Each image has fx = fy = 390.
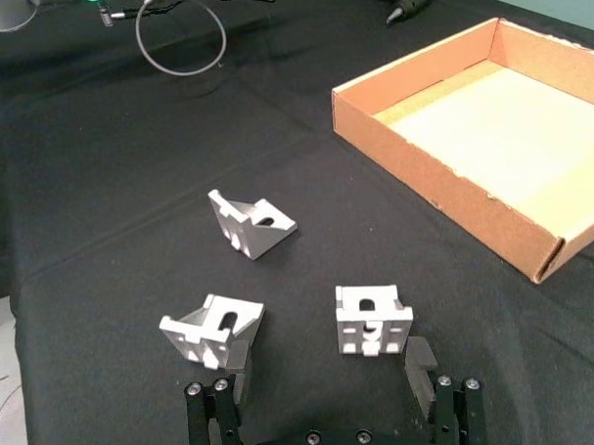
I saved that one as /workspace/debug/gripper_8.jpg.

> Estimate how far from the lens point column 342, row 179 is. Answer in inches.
Approximately 12 inches
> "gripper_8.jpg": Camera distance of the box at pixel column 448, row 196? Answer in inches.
Approximately 10 inches
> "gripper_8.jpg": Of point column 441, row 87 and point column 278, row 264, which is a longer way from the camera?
Point column 441, row 87
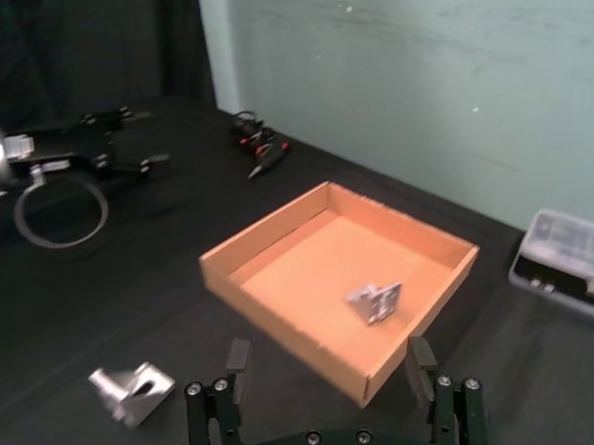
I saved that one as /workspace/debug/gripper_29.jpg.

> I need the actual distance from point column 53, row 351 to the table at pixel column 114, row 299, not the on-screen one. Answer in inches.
Approximately 3 inches
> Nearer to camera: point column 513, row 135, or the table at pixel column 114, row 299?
The table at pixel column 114, row 299
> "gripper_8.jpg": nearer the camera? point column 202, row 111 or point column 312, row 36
Point column 202, row 111
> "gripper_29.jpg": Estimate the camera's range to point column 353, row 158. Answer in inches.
Approximately 39 inches
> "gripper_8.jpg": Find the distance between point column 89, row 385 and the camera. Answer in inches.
Approximately 8 inches
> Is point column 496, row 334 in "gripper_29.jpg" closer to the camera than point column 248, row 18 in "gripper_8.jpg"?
Yep
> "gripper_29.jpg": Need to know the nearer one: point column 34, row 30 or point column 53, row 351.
Point column 53, row 351
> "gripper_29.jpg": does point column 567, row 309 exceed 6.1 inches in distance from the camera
Yep
